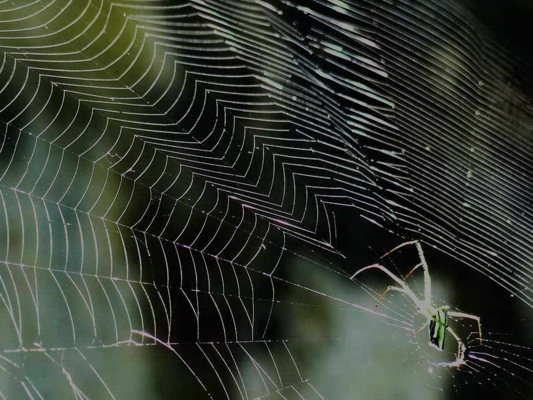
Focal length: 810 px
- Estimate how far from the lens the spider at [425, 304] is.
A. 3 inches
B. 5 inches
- B. 5 inches
